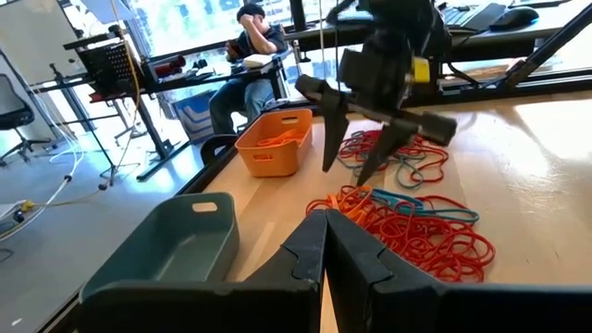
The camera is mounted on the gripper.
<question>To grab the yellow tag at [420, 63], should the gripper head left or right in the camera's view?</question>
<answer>right</answer>
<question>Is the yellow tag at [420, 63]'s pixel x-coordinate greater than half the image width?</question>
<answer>yes</answer>
